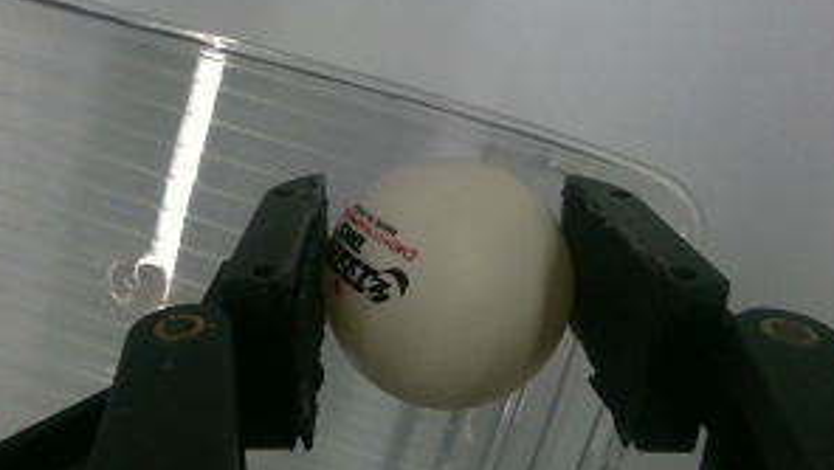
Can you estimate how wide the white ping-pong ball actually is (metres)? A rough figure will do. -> 0.03
